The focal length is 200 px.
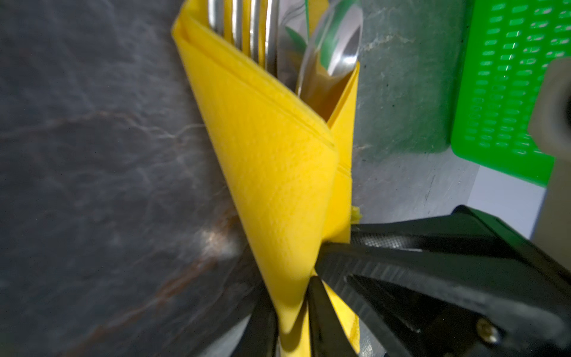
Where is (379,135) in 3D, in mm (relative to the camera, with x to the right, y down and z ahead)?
(57, -23, 126)

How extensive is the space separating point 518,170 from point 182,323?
0.274 m

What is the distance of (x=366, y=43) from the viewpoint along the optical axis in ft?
0.316

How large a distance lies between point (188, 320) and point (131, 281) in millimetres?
27

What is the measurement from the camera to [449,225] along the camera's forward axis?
0.319ft

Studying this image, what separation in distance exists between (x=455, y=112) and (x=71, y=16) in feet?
0.954

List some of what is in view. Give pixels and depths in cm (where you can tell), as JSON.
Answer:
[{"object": "fork", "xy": [255, 30], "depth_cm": 6.0}, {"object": "napkin", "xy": [277, 173]}, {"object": "green perforated basket", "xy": [501, 92], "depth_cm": 16.7}]

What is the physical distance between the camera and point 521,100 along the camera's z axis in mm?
159

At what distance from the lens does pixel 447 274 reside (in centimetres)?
7.5

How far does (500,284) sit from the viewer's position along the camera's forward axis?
0.069m

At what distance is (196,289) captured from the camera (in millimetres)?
72

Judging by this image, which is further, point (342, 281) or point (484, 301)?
point (342, 281)

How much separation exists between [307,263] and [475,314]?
67 mm

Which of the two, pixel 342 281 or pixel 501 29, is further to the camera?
pixel 501 29

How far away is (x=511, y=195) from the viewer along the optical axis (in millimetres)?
442

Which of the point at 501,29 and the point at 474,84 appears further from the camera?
the point at 474,84

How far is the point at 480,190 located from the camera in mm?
476

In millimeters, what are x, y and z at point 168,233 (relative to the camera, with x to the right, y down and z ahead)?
(-37, 16, 61)
